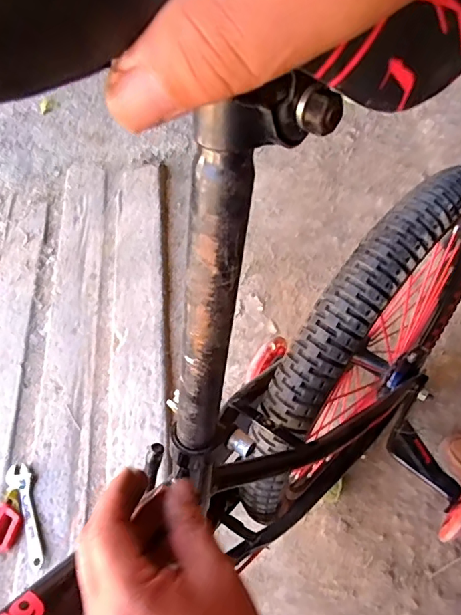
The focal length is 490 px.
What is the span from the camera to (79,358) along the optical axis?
1.000 metres

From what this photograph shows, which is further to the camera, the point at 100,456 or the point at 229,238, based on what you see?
the point at 100,456

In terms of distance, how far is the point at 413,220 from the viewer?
0.444m

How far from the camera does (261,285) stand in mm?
1100

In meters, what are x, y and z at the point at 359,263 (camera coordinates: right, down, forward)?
(0.112, -0.037, 0.437)

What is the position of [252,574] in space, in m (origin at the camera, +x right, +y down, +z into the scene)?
(0.035, 0.433, 0.750)

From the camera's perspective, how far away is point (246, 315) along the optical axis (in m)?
1.062

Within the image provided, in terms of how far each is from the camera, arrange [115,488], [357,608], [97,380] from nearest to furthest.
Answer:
[115,488] < [357,608] < [97,380]

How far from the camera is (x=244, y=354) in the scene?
3.240 feet

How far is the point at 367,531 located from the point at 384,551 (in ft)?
0.122

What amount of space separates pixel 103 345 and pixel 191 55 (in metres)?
0.947

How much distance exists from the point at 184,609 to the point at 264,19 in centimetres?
23.3

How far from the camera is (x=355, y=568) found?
2.393ft

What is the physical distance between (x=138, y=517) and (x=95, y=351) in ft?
2.458

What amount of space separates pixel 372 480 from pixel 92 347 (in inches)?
23.82

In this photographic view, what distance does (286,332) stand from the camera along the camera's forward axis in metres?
1.008

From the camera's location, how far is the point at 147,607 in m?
0.217

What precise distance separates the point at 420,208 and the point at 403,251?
4.6 cm

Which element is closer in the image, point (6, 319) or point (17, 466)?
point (17, 466)

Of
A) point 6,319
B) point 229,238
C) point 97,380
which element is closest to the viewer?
point 229,238

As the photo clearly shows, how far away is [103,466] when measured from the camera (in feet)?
2.829

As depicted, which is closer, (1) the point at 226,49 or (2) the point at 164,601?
(1) the point at 226,49

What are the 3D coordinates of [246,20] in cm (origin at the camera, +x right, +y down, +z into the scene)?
(0.3, -5.9, 10.9)
